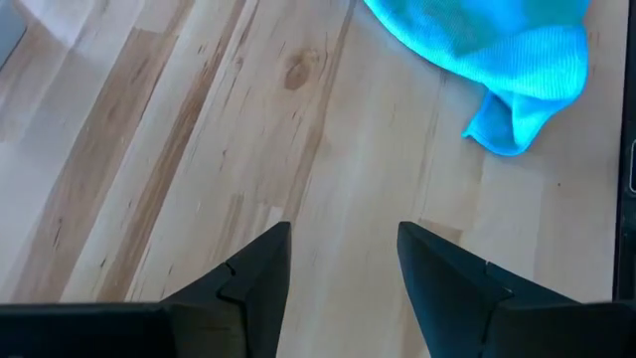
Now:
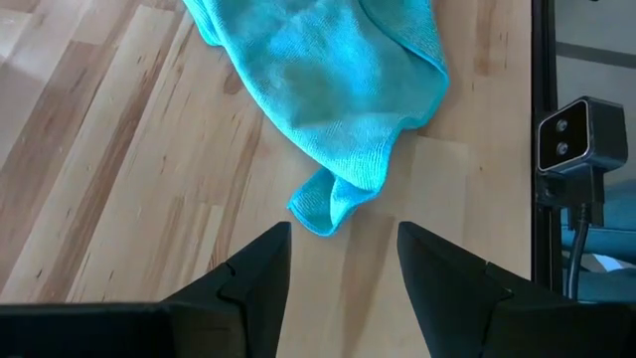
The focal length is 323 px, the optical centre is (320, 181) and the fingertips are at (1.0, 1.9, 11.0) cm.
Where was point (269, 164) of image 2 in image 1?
[331, 165]
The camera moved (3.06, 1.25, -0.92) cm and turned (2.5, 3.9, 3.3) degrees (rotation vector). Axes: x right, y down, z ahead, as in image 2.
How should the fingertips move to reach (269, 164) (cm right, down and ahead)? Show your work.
In image 1: (331, 165)
Lens distortion: small
Corrected for the turn = (331, 165) rotated by (-2.5, -3.9, -3.3) degrees = (308, 179)
Disparity in x = 308 − 269 = 39 px
Pixels from centre = 308 − 320 = -12 px
Depth = (focal length × move right − pixels from centre × move ahead) ÷ disparity = (323 × 3.06 − (-12) × (-0.92)) ÷ 39 = (988.38 − 11.04) ÷ 39 = 977.34 ÷ 39 = 25.1 cm
Right of the camera = (x − centre x) × depth ÷ focal length = (269 − 320) × 25.1 ÷ 323 = -4.0 cm
Down from the camera = (y − centre y) × depth ÷ focal length = (164 − 181) × 25.1 ÷ 323 = -1.3 cm
From the fingertips = (right, down, depth) − fingertips = (-4.0, -1.3, 25.1) − (1.0, 1.9, 11.0) = (-5.0, -3.2, 14.1) cm
If I closed now, would that point be between the fingertips? no
